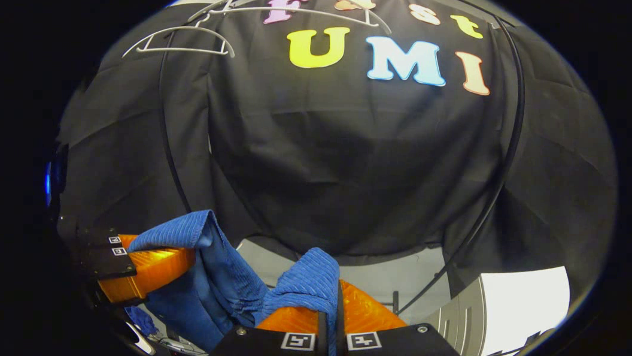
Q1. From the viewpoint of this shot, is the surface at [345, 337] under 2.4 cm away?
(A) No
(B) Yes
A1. (A) No

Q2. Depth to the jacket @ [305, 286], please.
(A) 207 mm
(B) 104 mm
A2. (B) 104 mm

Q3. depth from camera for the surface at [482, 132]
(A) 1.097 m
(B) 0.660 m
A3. (B) 0.660 m

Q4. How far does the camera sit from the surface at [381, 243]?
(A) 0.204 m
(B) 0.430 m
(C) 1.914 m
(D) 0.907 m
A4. (D) 0.907 m

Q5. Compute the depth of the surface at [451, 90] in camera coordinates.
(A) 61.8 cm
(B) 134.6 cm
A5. (A) 61.8 cm

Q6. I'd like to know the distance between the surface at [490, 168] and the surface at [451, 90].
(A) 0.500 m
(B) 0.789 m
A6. (A) 0.500 m

